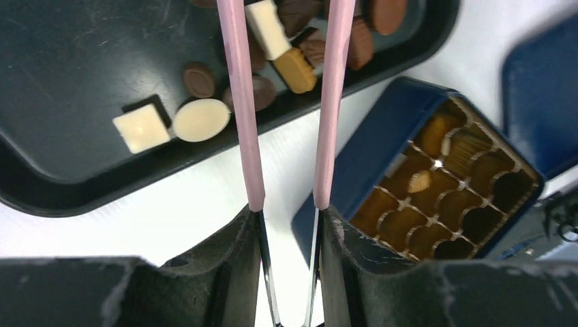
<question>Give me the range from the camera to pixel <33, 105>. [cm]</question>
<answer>About 18.7 centimeters.</answer>
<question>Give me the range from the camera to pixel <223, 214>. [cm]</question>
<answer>About 26.2 centimeters.</answer>
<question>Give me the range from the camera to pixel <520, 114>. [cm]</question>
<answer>About 30.6 centimeters.</answer>
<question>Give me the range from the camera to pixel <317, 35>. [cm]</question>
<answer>About 20.3 centimeters.</answer>
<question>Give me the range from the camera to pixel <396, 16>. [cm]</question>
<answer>About 20.9 centimeters.</answer>
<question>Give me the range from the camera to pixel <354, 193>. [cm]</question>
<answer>About 22.7 centimeters.</answer>
